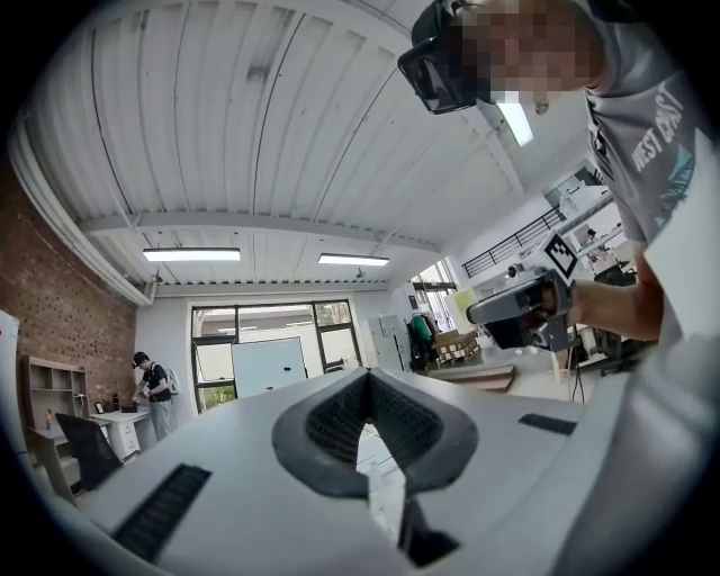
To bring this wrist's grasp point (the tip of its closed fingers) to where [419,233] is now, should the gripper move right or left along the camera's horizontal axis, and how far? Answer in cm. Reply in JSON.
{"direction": "right", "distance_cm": 103.0}

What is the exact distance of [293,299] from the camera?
3726mm

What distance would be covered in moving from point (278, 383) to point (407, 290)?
4480 mm

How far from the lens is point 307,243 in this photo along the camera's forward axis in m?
2.493

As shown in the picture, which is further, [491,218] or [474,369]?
[474,369]

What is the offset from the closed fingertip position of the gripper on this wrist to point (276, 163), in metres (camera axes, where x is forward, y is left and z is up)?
(1.147, 0.797, 1.186)

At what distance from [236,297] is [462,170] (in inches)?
172.92

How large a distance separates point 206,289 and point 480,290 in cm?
1117.7

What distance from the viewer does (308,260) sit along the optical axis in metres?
2.941

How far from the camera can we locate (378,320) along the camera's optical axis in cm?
388.7

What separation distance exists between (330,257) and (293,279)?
62.47 inches

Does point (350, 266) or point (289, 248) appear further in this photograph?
point (350, 266)

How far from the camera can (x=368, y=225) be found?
2447 mm

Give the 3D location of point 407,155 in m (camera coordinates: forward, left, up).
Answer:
(1.489, -0.475, 1.377)

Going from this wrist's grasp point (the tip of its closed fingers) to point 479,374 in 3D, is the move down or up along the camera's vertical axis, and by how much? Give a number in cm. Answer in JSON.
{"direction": "down", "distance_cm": 152.3}

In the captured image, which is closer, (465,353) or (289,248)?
(289,248)

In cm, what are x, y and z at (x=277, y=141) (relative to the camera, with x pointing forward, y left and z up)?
(106.9, 70.9, 122.0)

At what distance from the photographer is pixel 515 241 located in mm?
5979

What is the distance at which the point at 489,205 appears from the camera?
98.95 inches

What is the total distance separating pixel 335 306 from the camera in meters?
4.352

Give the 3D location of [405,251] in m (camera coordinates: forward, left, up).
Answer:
(3.505, -0.915, 0.759)

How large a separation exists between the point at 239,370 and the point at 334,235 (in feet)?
8.546

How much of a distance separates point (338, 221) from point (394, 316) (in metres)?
2.780

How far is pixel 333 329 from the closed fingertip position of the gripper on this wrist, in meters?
4.143

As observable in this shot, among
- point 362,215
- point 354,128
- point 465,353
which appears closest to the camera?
point 354,128

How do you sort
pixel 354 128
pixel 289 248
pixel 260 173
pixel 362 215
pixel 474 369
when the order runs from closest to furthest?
pixel 354 128 → pixel 260 173 → pixel 362 215 → pixel 289 248 → pixel 474 369

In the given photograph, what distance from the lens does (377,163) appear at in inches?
60.24
